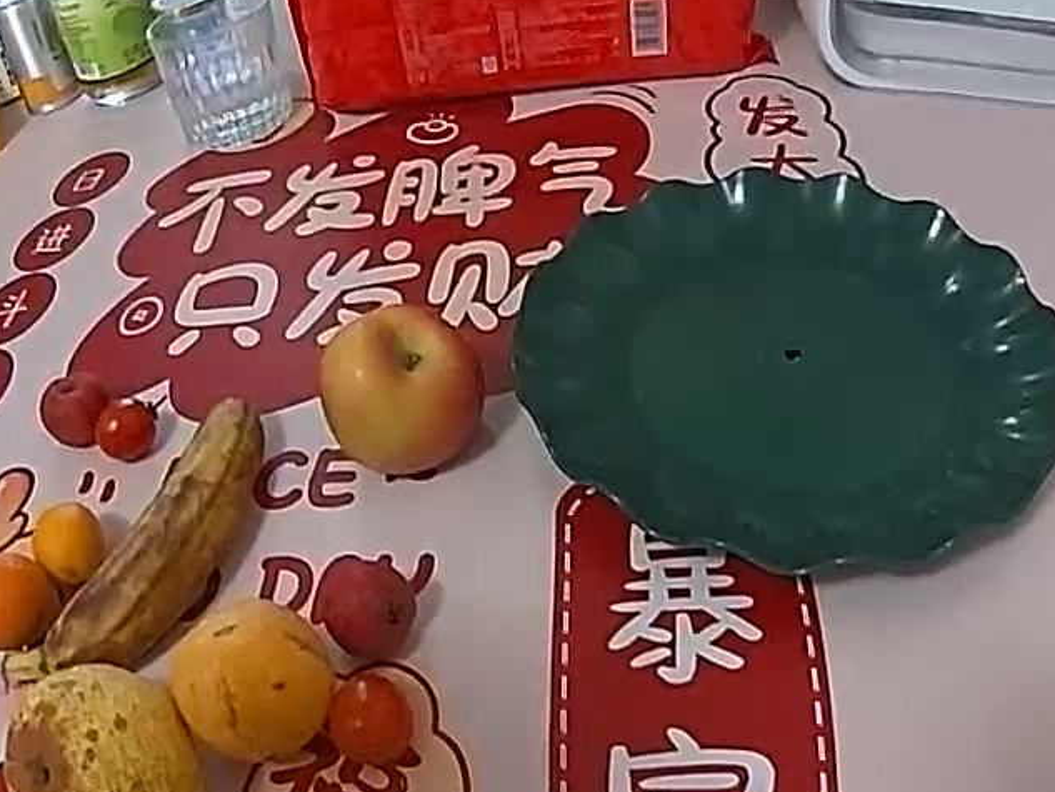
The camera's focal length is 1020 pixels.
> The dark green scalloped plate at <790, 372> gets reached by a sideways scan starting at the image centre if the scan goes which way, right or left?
right
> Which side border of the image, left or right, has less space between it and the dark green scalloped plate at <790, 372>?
right
